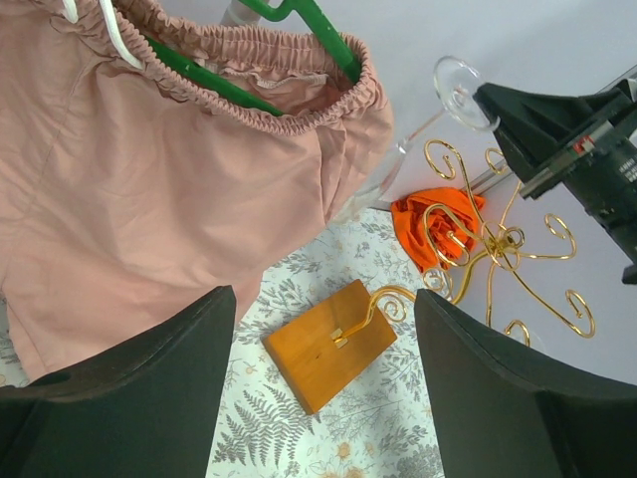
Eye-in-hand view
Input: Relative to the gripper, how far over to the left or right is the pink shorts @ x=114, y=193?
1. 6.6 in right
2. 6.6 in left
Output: 2
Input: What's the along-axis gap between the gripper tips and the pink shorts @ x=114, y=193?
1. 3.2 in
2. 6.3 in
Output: 2
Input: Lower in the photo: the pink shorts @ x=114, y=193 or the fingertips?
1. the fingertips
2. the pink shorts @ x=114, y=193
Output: 1
